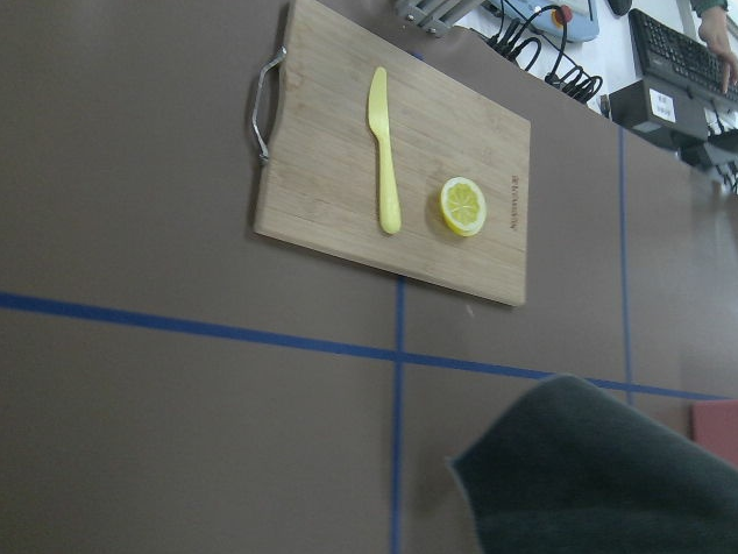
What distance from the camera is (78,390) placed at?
0.380m

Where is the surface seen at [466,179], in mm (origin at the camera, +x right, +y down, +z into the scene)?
(104, -104, 578)

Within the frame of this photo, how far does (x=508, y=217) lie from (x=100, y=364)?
17.78 inches

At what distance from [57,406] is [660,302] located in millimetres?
795

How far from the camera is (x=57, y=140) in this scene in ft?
1.301

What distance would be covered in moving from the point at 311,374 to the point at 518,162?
1.217 feet

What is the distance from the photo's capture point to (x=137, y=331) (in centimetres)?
40.7

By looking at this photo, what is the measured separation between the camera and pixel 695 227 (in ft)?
3.004

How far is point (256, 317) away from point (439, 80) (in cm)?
33.8

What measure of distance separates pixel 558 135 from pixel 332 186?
38.7cm

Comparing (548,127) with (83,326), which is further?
(548,127)

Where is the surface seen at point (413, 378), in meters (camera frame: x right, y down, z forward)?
(0.045, 0.102, 0.543)

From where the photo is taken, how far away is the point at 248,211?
472 mm

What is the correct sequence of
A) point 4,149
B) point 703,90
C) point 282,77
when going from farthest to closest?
1. point 703,90
2. point 282,77
3. point 4,149

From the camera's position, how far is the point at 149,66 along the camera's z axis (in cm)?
44.2

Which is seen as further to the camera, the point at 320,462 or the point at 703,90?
the point at 703,90

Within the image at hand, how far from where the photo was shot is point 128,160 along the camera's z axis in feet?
1.385

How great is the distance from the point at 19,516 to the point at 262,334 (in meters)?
0.206

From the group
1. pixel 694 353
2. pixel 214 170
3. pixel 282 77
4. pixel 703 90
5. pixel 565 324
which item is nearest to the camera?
pixel 214 170

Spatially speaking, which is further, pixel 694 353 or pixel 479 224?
pixel 694 353

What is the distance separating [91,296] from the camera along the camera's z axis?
39.4 cm

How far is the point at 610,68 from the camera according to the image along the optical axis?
102.4cm

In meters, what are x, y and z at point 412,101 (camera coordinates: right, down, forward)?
(0.046, -0.186, 0.577)
